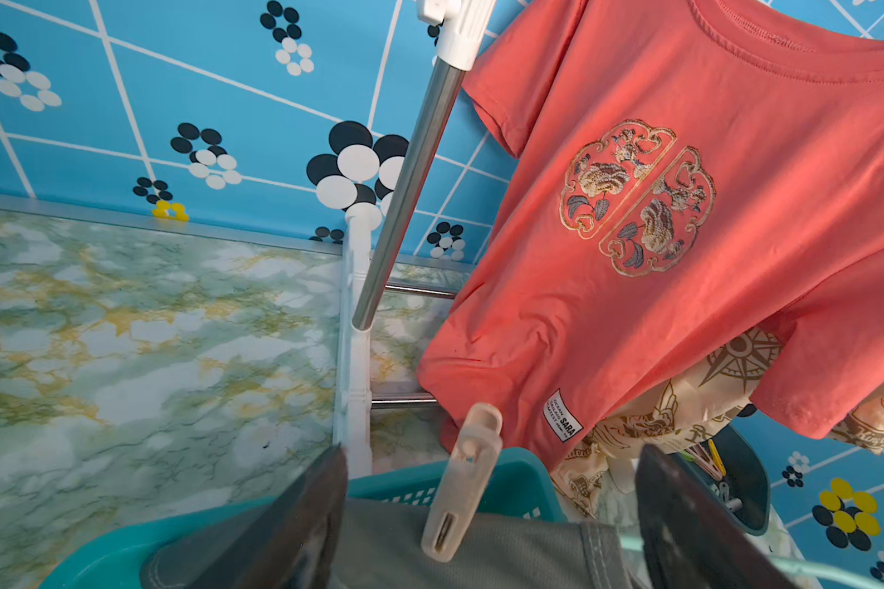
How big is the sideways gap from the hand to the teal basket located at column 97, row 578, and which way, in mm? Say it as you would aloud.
Left by two hundred twenty-seven millimetres.
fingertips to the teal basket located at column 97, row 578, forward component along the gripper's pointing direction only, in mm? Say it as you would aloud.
Fifty-three millimetres.
